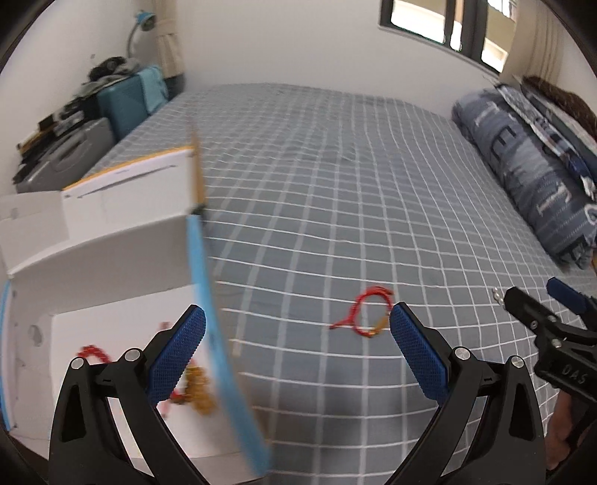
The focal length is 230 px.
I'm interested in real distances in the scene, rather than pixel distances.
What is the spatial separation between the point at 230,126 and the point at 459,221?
2.426 ft

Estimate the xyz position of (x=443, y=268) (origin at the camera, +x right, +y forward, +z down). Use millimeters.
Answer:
(254, 339, 40)

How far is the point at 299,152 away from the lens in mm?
578

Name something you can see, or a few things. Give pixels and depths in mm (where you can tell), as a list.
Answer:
- red cord bracelet (368, 312)
- grey checked bedspread (317, 187): 471 mm
- grey case (71, 157)
- red bead string (93, 354)
- teal suitcase (127, 105): 631 mm

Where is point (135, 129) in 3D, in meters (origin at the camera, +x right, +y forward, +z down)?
(-0.665, 0.678, -0.474)

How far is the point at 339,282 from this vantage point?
1.021 feet

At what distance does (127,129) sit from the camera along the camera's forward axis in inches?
27.08

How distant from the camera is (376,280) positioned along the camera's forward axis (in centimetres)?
31.5

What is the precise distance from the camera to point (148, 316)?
248mm

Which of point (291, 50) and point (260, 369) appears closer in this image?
point (260, 369)

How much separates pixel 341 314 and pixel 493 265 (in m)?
0.365

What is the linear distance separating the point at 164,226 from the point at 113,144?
866mm

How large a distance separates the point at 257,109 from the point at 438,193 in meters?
0.703

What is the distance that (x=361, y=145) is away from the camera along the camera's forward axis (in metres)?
0.641

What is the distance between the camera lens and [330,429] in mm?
185

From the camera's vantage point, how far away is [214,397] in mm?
199

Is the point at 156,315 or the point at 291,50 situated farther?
the point at 291,50

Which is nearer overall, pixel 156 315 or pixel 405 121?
pixel 156 315
